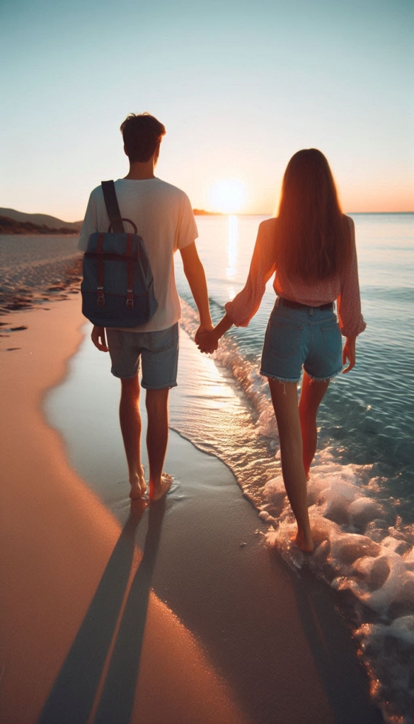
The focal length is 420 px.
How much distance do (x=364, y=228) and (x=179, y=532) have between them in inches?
2800

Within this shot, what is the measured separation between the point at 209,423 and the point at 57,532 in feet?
6.05

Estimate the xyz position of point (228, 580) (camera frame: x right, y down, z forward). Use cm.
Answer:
(11, 109, 211)

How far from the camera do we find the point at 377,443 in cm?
368

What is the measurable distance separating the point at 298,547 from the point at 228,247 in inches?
1531

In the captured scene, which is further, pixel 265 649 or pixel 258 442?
pixel 258 442

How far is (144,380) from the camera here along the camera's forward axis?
246 cm

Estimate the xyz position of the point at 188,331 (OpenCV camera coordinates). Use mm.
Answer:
(-373, -624, 8609)

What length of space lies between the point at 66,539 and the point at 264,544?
1080 millimetres

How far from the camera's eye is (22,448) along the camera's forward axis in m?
3.20

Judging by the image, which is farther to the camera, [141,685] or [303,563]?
[303,563]

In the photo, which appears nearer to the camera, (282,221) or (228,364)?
(282,221)

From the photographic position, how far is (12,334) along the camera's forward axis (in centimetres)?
649

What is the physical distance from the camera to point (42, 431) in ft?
11.5

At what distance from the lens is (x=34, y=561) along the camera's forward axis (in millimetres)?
2131

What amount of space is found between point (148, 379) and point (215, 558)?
3.39 feet

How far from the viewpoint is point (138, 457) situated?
8.91 ft

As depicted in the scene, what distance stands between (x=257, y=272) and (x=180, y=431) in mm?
2009

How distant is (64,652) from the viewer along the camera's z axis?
1.68 metres

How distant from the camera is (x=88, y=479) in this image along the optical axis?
2.88 metres

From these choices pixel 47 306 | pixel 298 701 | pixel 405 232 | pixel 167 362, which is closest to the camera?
pixel 298 701

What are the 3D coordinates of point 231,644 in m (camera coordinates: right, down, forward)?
(0.10, 1.17, 1.76)

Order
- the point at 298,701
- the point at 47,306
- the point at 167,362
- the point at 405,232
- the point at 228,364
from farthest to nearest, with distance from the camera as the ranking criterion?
the point at 405,232 > the point at 47,306 > the point at 228,364 > the point at 167,362 > the point at 298,701
